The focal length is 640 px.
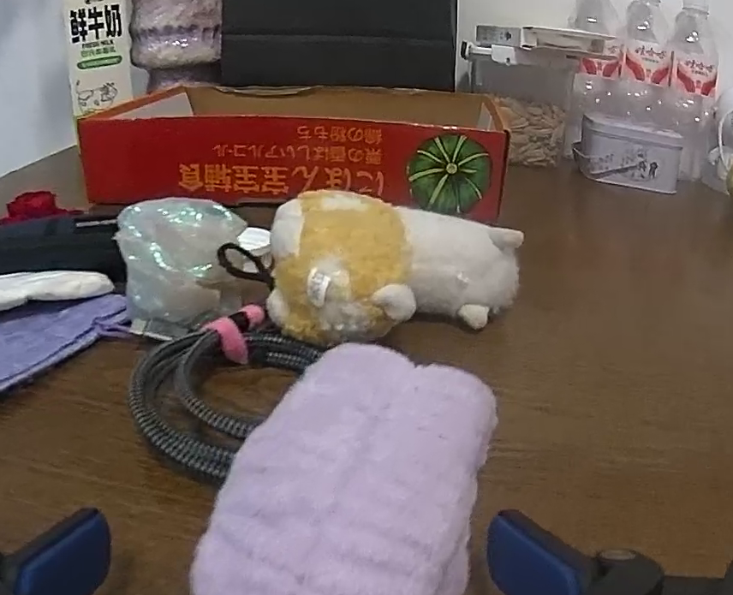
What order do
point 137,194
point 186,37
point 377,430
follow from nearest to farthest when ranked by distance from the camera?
point 377,430
point 137,194
point 186,37

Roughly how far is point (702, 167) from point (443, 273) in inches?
22.17

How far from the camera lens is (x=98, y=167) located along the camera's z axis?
1.526ft

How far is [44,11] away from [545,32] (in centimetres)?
68.7

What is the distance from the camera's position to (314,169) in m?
0.449

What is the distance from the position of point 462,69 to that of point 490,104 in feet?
0.306

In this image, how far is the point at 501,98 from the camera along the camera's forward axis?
0.629 m

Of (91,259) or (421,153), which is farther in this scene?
(421,153)

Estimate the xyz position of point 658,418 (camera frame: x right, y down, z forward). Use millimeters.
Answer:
(125, 48, 247)

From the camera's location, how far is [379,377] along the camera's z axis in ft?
0.558

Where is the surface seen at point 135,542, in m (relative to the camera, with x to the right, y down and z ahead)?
(-0.069, 0.073, 0.172)

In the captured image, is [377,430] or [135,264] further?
[135,264]

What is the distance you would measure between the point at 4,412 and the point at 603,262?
363 millimetres

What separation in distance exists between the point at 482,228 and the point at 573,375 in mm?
82

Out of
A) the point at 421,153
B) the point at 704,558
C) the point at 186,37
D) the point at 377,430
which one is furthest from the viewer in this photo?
the point at 186,37

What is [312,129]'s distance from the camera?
43.5 centimetres

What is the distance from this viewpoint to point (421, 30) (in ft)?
2.010

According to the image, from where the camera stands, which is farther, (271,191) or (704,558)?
(271,191)

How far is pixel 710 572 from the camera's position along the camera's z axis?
0.169 metres

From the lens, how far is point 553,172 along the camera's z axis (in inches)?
24.82

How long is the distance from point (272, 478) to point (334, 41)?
592mm

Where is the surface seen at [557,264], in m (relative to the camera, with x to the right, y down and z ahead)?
(0.123, -0.022, 0.397)

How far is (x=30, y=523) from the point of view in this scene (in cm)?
17.3
